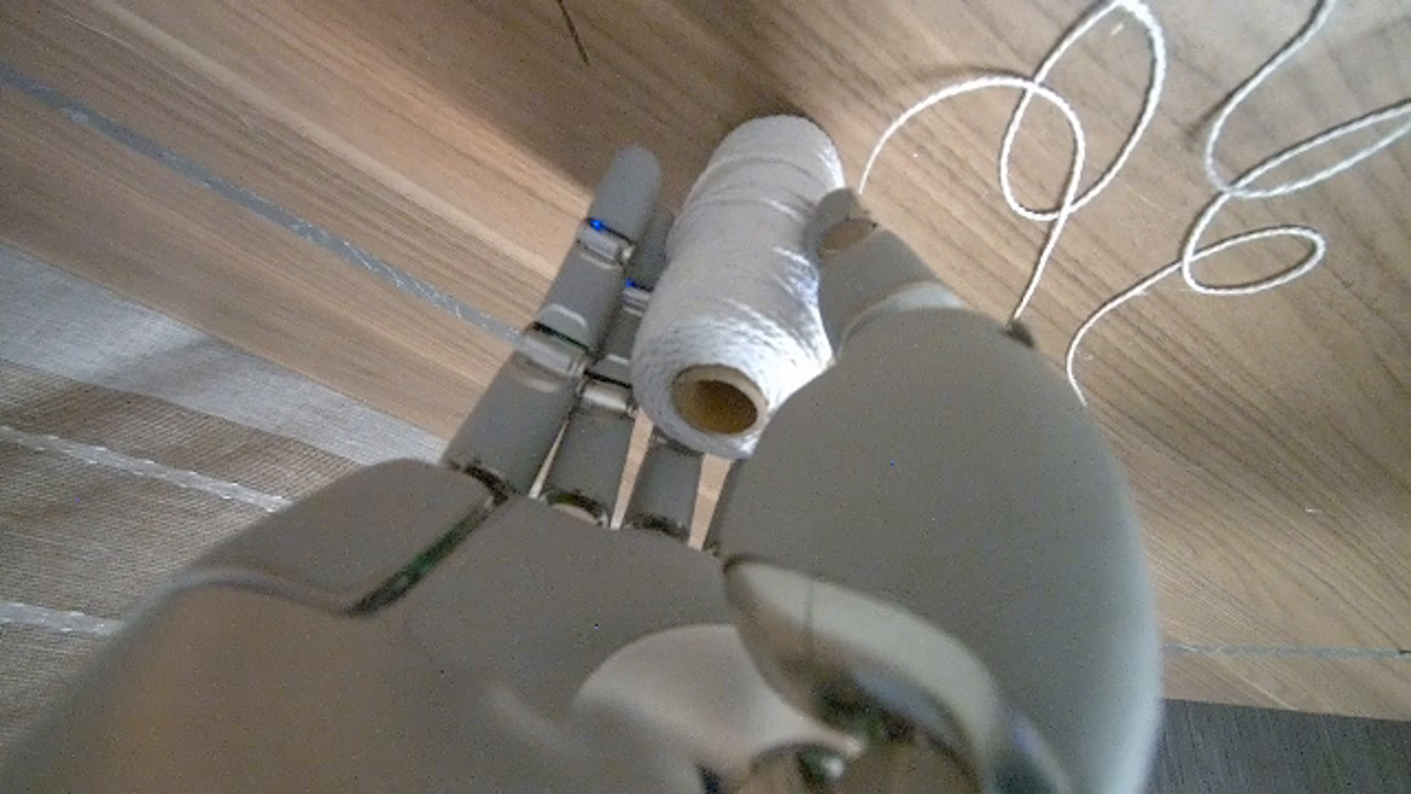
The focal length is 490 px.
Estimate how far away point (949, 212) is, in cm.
17.4
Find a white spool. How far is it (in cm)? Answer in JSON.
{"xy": [739, 281], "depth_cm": 10.5}
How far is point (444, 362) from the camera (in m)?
0.363
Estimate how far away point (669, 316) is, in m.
0.106
